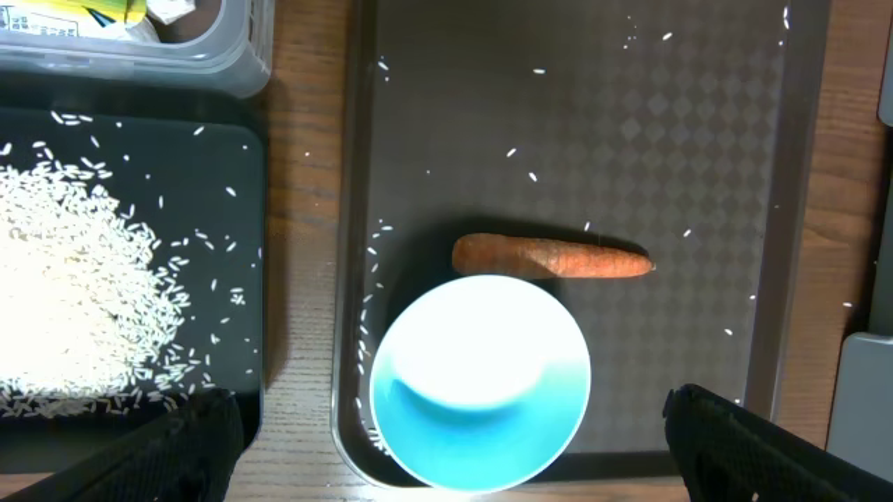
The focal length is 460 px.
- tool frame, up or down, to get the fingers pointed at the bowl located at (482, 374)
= down
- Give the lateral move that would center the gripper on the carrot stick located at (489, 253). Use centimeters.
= 2.4 to the right
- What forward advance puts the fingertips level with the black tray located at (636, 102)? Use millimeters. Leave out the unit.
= 230
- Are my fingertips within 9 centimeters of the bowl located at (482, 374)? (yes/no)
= no
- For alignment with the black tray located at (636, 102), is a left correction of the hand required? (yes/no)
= no
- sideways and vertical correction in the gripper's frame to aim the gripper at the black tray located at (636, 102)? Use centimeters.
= 11.9 to the right; 3.1 up
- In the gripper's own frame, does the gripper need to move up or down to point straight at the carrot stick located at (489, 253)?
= down
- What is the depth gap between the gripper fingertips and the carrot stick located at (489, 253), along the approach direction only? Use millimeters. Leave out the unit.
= 176
